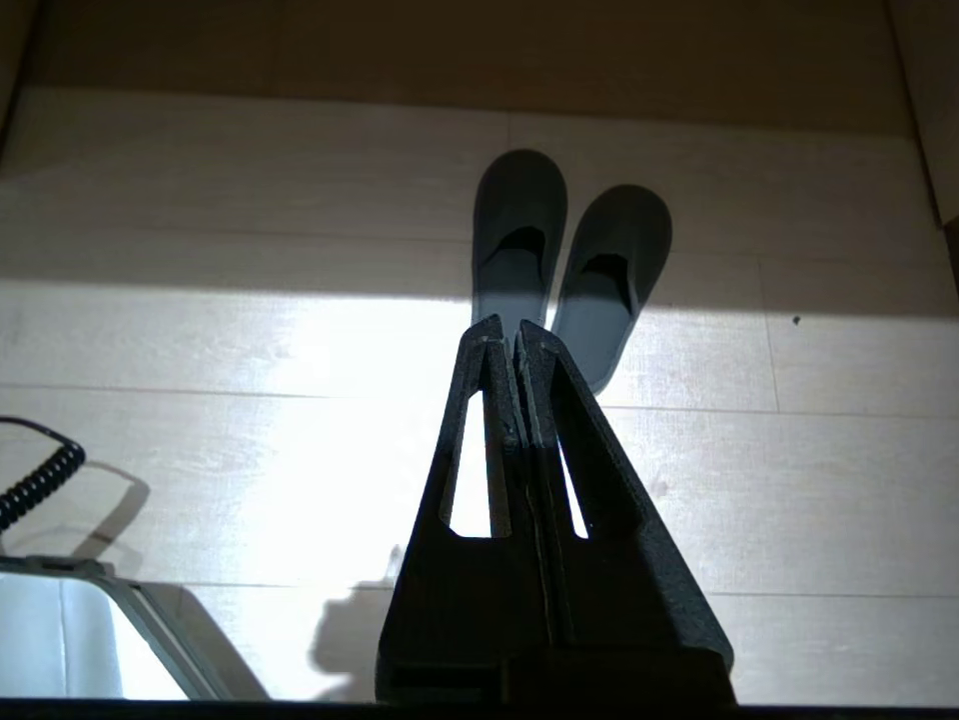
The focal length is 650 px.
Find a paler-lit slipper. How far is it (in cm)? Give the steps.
Location: (619, 251)
Endpoints: (567, 266), (645, 302)
Span in the image = √((645 - 567)² + (302 - 266)²) = 86 px
Real span ≈ 9.9 cm
Distance from the camera = focal length · real span / span in the image = 650 · 9.9 / 86 = 74.8 cm
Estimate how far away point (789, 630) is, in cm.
65.7
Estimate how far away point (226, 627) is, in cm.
62.6
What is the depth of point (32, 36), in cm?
81.1
